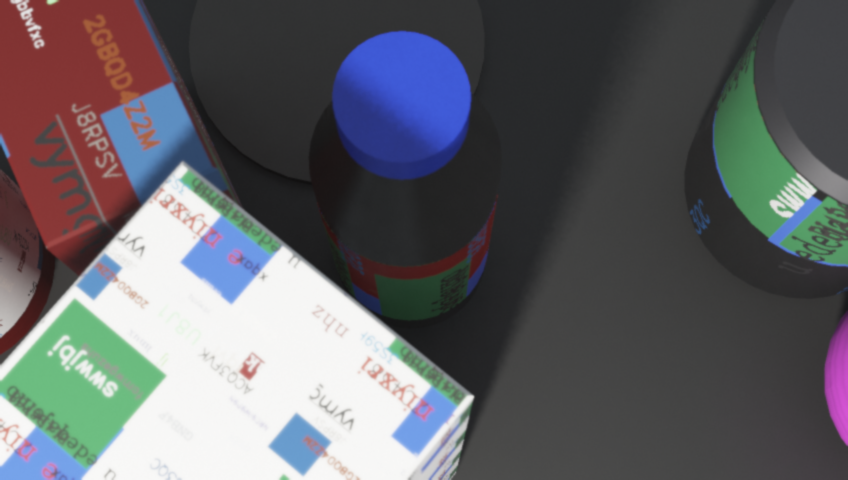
Could you figure out which of the bottle at <406, 179> and point <785, 226> is farther away? Tell me briefly.
=> Point <785, 226>, it's more distant.
Please tell me the depth of point <765, 232> as seen from the camera. Roughly is fine. Tell me briefly.
=> 399 mm.
I'm wondering how far point <80, 130> is from the bottle at <406, 179>. Roughly is fine. Tell me briefly.
=> About 74 mm apart.
What's the as-the-crow-flies distance from point <635, 127> to point <765, 232>? Roughly is fine. Tell me briefly.
=> That's roughly 79 mm.
point <641, 370> further than 200 mm from cam
Return a boolean.
=> True
nearer the camera? point <635, 127> or point <748, 153>
Tell me briefly.
=> Point <748, 153> is in front.
How far is point <80, 130> from where the picture was taken? Roughly is fine. Tell me briefly.
=> Looks like 290 mm.
